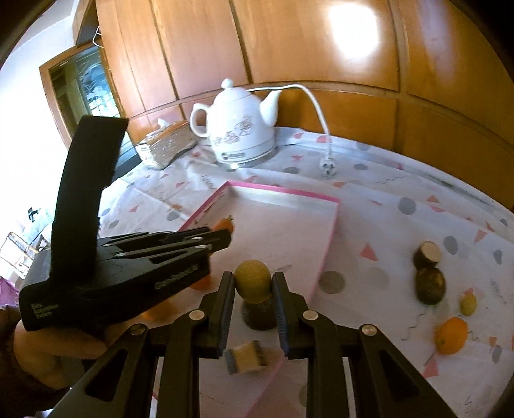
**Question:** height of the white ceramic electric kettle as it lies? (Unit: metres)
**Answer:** 0.156 m.

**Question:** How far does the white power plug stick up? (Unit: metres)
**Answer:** 0.101 m.

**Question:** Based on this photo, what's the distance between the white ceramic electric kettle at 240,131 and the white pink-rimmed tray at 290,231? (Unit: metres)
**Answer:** 0.228 m.

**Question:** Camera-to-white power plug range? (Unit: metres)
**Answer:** 0.323 m.

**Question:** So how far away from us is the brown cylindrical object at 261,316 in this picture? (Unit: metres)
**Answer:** 0.159 m.

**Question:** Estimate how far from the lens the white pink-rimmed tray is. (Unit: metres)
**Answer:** 0.251 m.

